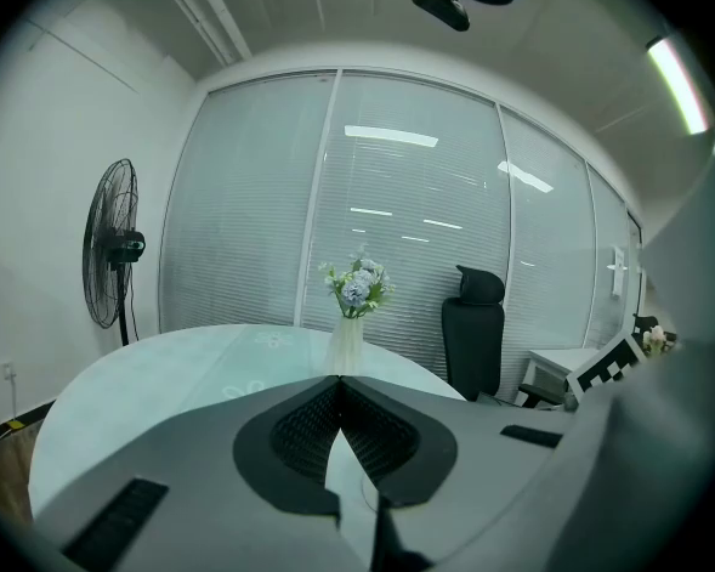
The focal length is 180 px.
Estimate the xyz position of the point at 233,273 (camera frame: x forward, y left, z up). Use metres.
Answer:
(0.865, 0.667, 0.066)

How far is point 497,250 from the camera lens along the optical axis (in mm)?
861

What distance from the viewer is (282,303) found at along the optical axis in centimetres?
87.2

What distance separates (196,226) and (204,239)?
123 mm

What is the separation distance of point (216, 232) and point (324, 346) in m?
0.878

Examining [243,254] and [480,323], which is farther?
[243,254]

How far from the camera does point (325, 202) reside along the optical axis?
844 millimetres

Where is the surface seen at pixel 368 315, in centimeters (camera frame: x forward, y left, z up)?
(88.5, -5.4, -14.2)

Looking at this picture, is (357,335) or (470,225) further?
(470,225)

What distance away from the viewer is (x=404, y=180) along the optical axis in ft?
2.748

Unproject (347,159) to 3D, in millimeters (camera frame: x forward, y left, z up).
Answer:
(828, 42, 648)

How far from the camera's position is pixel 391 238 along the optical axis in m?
0.860

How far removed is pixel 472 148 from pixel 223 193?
1458 millimetres

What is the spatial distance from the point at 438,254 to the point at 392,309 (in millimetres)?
354

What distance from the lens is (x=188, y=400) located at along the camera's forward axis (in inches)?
9.54

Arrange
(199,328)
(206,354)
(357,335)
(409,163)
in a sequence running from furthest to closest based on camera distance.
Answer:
1. (409,163)
2. (199,328)
3. (206,354)
4. (357,335)

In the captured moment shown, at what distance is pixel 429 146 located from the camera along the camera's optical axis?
821mm

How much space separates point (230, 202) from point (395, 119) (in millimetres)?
1039

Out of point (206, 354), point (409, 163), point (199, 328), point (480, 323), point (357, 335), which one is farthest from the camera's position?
point (409, 163)

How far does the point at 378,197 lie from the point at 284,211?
1.549 feet

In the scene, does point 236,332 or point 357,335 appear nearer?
point 357,335

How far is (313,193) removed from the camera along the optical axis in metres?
0.831

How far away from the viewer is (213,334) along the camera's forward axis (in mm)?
549
